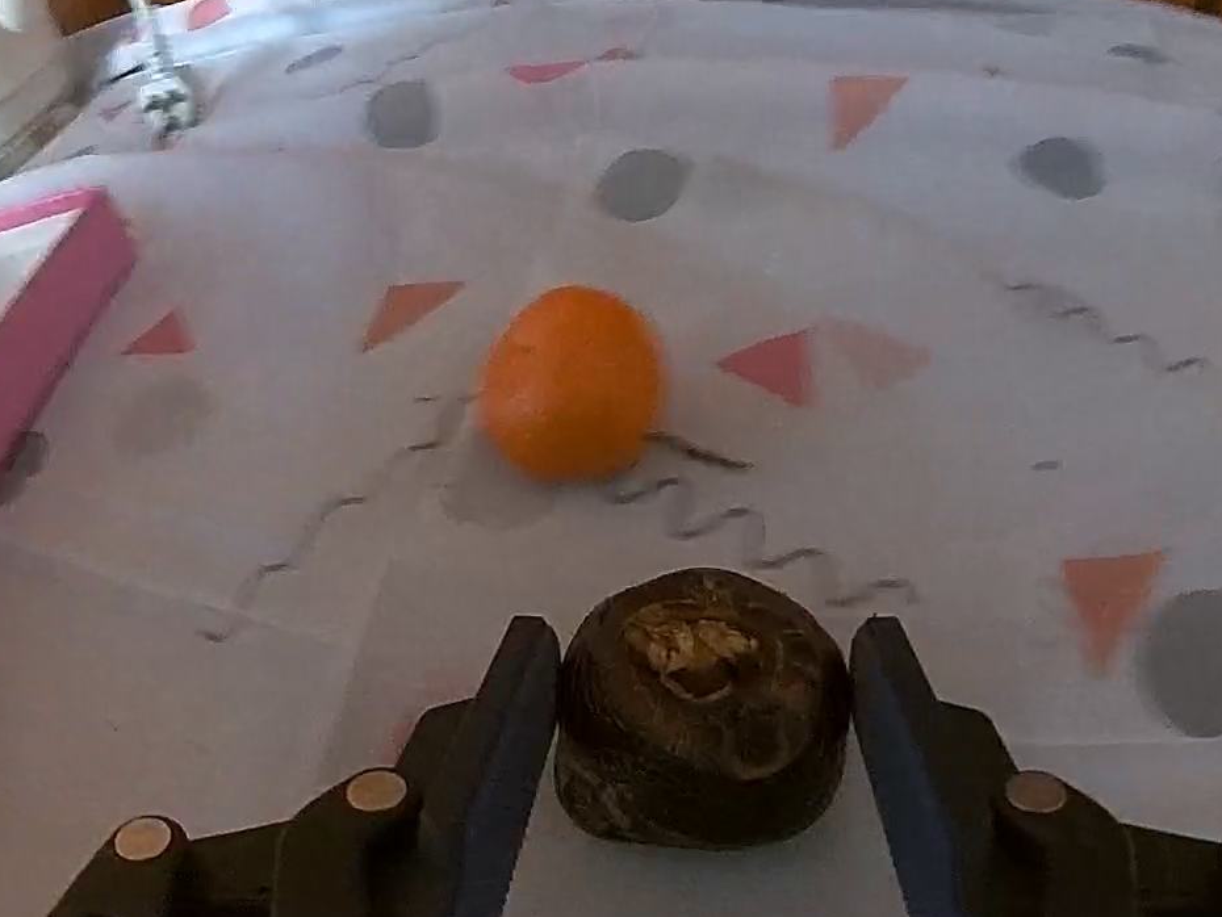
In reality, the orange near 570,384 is 0.036 m wide.
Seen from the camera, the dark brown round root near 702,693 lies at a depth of 0.103 m.
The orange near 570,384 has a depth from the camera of 0.151 m.
